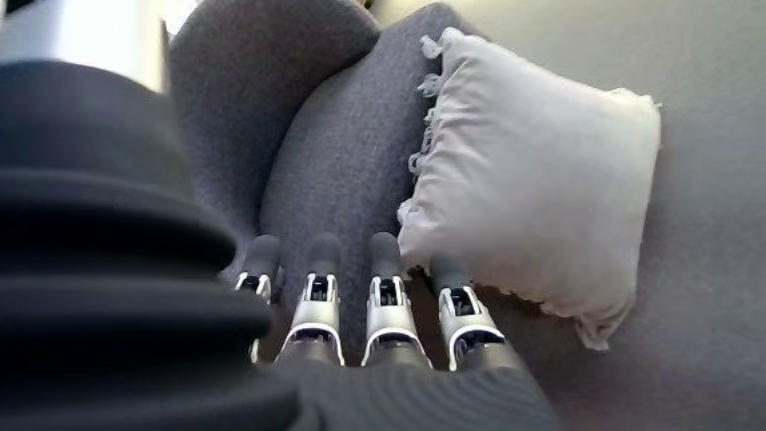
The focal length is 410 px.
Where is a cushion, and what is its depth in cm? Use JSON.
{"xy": [537, 166], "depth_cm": 60.6}
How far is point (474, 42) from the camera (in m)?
0.685
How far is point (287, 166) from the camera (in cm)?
102.1
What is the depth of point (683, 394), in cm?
57.3
